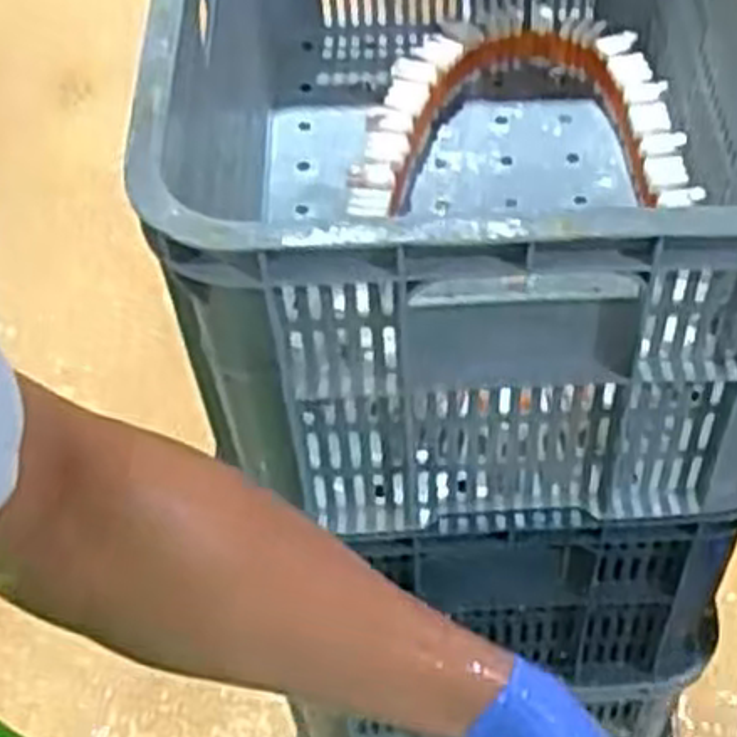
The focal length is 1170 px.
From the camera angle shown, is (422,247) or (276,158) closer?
(422,247)

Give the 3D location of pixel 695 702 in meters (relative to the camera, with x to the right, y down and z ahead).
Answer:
(0.419, 0.429, 1.463)

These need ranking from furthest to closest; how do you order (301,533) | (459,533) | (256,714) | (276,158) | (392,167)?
(256,714) > (276,158) > (392,167) > (459,533) > (301,533)

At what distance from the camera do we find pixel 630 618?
849 mm

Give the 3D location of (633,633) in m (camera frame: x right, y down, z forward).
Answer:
(0.199, 0.199, 0.861)

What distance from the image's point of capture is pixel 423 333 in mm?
589

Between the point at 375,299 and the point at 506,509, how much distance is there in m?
0.195

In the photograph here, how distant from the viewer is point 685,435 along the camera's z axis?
690 mm

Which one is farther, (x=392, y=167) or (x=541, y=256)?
(x=392, y=167)

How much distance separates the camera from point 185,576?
450 mm

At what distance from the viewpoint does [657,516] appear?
2.305ft

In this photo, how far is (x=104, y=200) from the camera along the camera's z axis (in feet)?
7.199

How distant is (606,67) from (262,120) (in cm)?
28.2

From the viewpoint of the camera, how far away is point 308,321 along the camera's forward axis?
57.5 centimetres

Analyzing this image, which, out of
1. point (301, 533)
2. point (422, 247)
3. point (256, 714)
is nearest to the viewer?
point (301, 533)

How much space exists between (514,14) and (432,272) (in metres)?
0.549

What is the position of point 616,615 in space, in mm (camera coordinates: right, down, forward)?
(183, 182, 848)

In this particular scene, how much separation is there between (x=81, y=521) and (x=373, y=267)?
176 millimetres

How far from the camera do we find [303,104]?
974 mm

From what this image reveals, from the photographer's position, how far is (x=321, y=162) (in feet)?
3.052

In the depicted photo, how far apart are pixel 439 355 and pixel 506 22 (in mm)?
514

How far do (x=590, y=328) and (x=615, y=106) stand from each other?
1.363 ft

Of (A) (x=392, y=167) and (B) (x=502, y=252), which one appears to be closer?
(B) (x=502, y=252)
